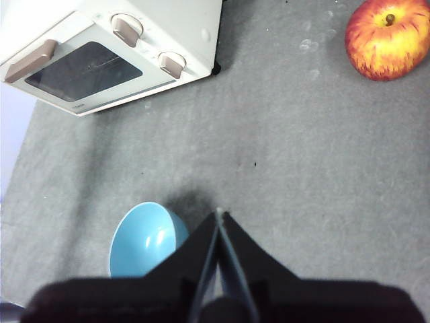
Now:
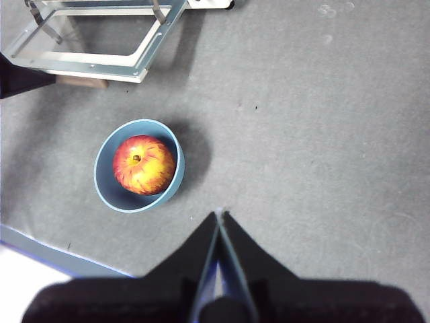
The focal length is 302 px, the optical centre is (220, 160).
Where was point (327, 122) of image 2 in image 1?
[331, 166]
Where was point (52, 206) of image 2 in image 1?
hidden
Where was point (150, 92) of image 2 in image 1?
[160, 170]
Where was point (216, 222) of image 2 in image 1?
on the gripper
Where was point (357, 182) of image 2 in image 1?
[381, 233]
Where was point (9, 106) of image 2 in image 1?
[58, 207]
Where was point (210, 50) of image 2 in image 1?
[206, 117]
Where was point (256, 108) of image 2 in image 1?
[255, 164]
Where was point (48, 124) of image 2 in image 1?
[85, 217]
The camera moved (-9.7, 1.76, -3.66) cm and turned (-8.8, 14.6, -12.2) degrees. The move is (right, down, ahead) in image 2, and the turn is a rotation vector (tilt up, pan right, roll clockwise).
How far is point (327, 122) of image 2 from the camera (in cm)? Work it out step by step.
Same point in image 1: (331, 166)
Lens distortion: small
Without the rotation = (331, 166) rotated by (8.8, -14.6, 12.2) degrees = (251, 135)
Shift in x = 251 − 327 = -76 px
Pixels from centre = 251 − 220 = 31 px
Depth = (focal length × move right − pixels from centre × move ahead) ÷ shift = (302 × (-9.7) − 31 × (-3.66)) ÷ (-76) = (-2929.4 − (-113.46)) ÷ (-76) = -2815.94 ÷ (-76) = 37.1 cm
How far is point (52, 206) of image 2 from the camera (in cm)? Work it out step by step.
Same point in image 1: hidden, so can't triangulate
Depth by eye ≈ 47.0 cm
